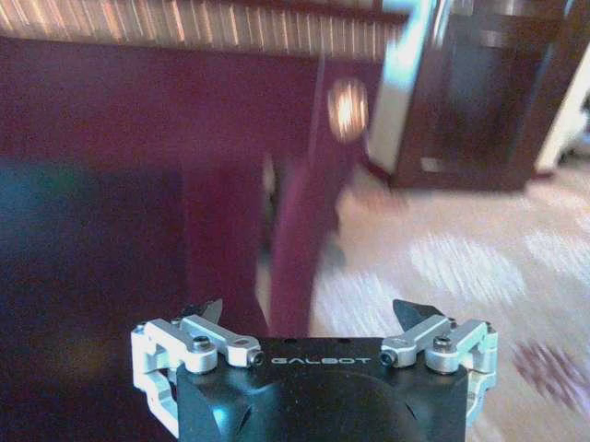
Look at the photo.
Please compare point column 363, row 236 and point column 253, row 253 and say which is nearer to the camera. -> point column 253, row 253
Assess if point column 233, row 306 is at a larger distance from the camera than point column 488, row 176. -> No
distance from camera to point column 113, row 191 in cm? Leave out the unit. -> 75.2
which is deeper point column 458, row 153 or point column 346, row 60 -> point column 458, row 153
Length of the straight line joining point column 233, row 306 and point column 488, row 176 in cm? Leave out the unit. -> 174.8
